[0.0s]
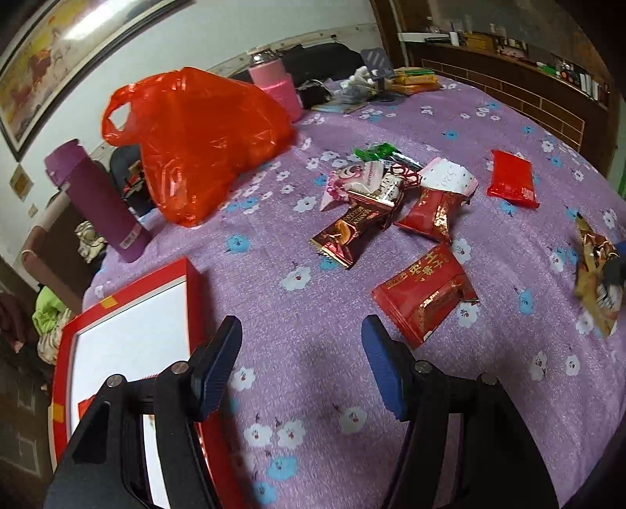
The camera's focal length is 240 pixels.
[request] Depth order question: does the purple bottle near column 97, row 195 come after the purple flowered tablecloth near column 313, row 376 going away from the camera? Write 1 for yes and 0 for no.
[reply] 1
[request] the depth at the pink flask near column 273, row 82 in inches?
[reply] 14.5in
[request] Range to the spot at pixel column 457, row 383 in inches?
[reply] 2.5in
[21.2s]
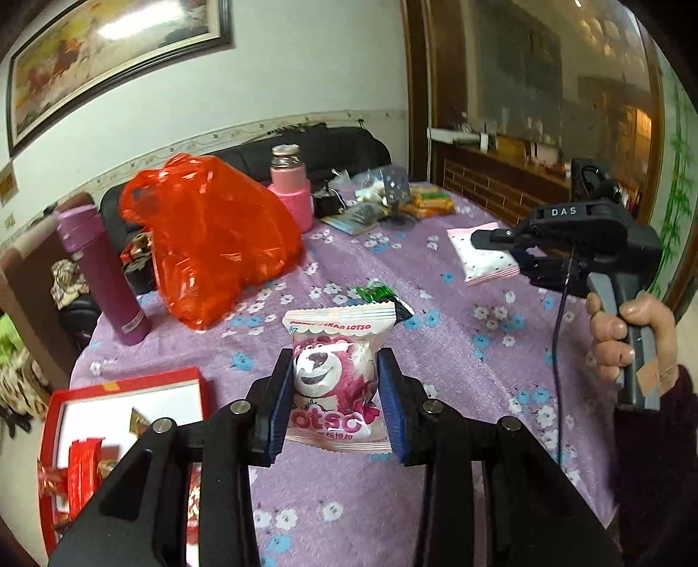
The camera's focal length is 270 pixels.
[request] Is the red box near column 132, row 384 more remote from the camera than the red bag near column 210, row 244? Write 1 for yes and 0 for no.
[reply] 0
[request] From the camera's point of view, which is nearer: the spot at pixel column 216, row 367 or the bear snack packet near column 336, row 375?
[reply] The bear snack packet near column 336, row 375
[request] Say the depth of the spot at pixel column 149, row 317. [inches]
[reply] 14.4in
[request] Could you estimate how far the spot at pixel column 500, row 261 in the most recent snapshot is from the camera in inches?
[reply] 8.3in
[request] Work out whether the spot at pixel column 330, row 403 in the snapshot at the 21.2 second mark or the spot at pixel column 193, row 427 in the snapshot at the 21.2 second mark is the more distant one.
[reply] The spot at pixel column 330, row 403 in the snapshot at the 21.2 second mark
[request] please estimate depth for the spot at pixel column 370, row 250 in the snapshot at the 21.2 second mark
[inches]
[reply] 18.7in
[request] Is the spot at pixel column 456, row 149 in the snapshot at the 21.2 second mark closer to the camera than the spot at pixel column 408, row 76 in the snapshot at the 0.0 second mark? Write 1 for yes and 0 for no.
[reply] 0
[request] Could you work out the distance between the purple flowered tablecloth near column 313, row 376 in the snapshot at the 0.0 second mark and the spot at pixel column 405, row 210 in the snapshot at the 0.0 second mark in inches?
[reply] 6.5in
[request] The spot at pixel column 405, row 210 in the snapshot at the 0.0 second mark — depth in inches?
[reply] 8.2in
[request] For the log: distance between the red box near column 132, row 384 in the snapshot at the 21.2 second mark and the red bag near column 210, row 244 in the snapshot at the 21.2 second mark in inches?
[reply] 8.3in
